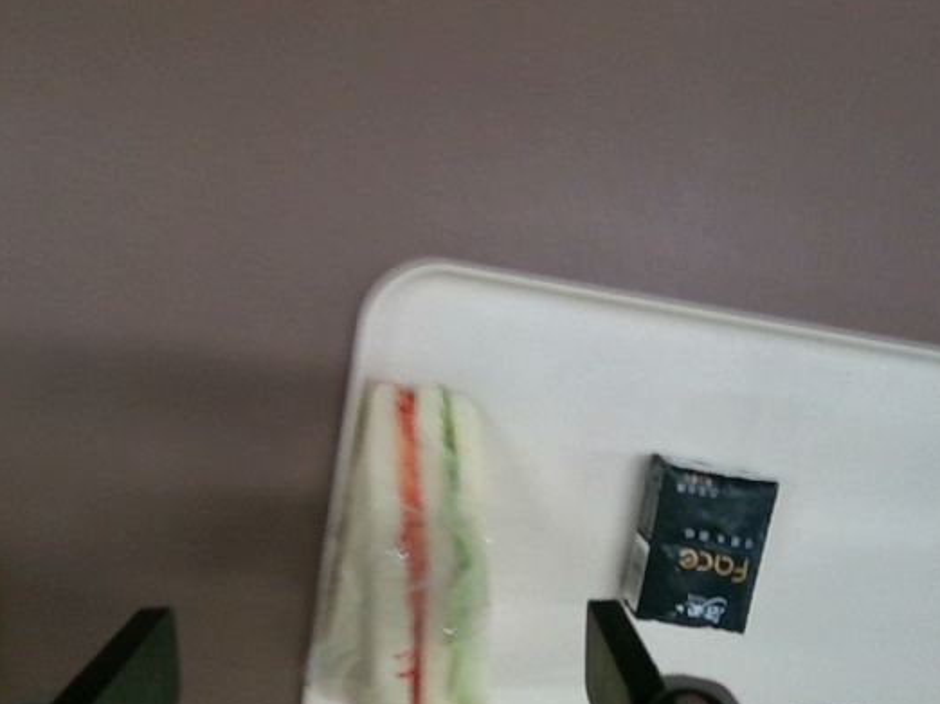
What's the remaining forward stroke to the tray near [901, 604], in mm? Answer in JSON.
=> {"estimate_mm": 170}
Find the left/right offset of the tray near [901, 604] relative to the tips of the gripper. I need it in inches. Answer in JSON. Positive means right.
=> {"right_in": 8.9}
